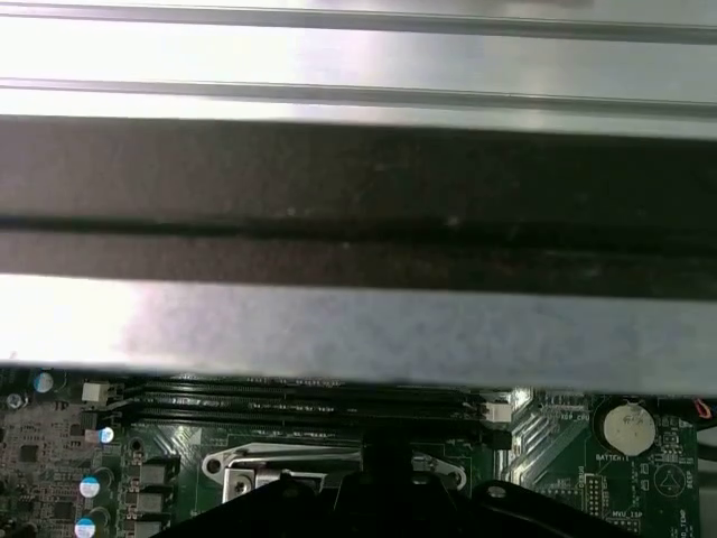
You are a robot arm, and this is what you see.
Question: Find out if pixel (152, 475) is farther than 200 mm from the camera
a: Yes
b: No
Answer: b: No

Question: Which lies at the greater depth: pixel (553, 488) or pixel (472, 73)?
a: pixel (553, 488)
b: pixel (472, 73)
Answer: b: pixel (472, 73)

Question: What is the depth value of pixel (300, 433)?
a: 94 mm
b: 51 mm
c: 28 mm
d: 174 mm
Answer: d: 174 mm

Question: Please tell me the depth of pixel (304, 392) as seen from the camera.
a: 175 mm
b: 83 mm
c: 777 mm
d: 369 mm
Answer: a: 175 mm

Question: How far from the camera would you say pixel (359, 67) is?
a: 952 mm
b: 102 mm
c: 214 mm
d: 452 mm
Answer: c: 214 mm

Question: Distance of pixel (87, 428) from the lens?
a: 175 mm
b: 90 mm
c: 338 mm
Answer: a: 175 mm

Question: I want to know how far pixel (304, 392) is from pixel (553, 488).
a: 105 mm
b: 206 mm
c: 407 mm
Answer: a: 105 mm

